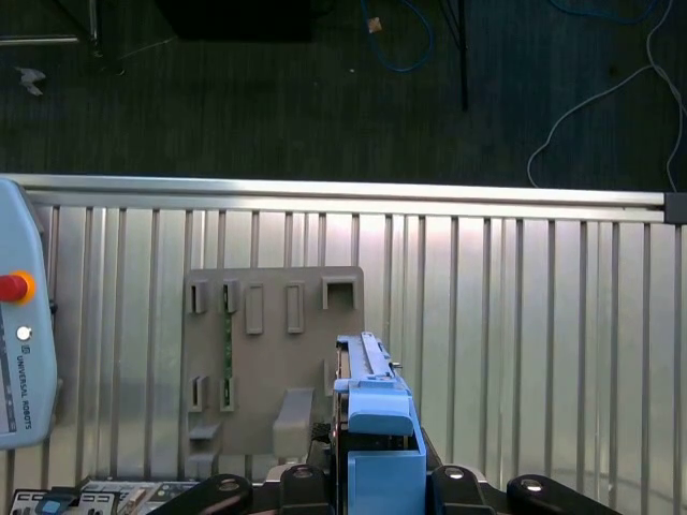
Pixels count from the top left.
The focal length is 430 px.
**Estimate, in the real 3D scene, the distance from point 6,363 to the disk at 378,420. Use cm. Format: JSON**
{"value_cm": 51.2}

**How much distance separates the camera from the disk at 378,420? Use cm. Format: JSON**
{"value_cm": 11.2}

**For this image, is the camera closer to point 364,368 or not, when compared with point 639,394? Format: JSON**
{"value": true}

